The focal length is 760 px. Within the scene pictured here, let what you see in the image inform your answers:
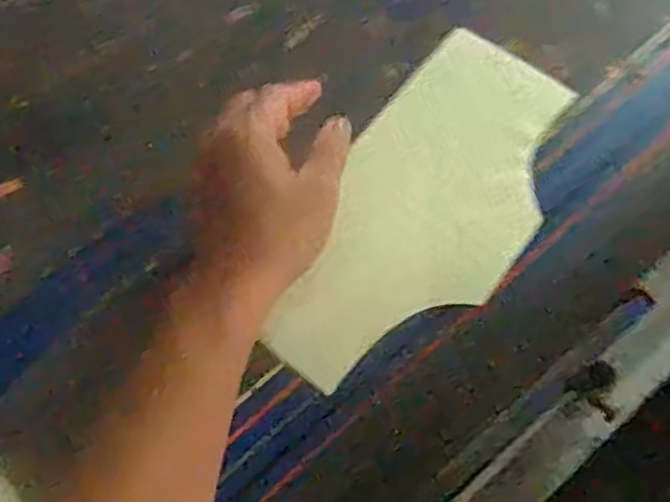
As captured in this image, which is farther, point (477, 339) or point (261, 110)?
point (477, 339)

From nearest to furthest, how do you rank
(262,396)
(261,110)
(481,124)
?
(261,110) < (262,396) < (481,124)

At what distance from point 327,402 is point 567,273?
0.202m

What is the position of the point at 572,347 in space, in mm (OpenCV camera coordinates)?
(171, 69, 547)

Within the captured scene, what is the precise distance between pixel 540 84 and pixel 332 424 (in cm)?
31.3

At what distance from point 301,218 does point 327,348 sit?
13.6 cm

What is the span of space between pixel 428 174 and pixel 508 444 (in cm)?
20.8

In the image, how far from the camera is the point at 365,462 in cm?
53.7

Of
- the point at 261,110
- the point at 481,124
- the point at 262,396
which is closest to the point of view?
the point at 261,110

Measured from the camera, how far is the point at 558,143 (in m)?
0.595

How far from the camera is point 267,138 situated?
44.5 centimetres

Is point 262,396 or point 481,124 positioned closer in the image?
point 262,396

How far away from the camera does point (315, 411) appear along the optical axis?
543 millimetres

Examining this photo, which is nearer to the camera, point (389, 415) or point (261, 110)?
point (261, 110)

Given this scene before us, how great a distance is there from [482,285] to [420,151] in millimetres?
116

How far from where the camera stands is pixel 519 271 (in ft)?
1.852

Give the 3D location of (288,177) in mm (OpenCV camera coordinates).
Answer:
(-28, -44, 449)

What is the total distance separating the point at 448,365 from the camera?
548 mm

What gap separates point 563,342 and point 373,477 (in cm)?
16.6

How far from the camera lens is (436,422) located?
1.776 ft

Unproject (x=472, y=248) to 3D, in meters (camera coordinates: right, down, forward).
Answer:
(0.104, -0.002, 0.572)

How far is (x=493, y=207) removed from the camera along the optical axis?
0.582 m

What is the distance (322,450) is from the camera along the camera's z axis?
1.760ft
